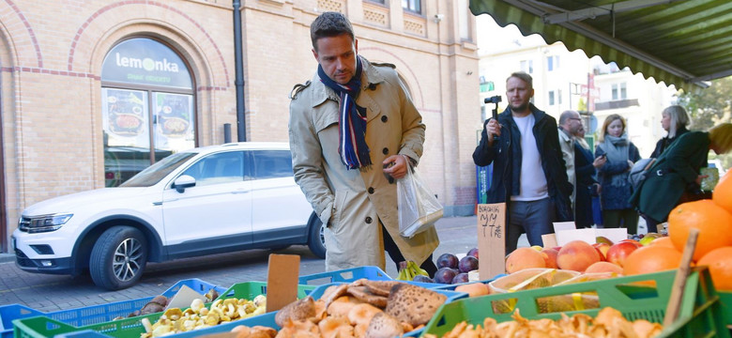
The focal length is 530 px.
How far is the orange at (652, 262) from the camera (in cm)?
154.4
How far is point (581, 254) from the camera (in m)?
2.113
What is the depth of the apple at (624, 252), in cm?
207.2
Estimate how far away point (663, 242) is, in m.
1.723
